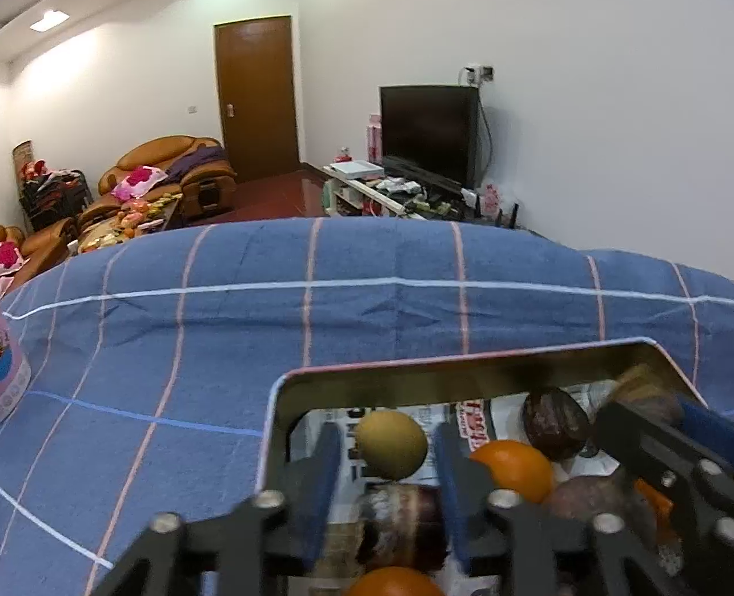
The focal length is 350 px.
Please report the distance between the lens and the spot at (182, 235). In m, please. Approximately 0.241 m.
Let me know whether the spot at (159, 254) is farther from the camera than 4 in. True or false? true
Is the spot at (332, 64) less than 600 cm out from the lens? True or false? true
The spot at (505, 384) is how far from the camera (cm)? 15.8 cm, roughly.
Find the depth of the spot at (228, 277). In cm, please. 21.3 cm.
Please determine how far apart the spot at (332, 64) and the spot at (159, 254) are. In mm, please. Close to 3199 mm.
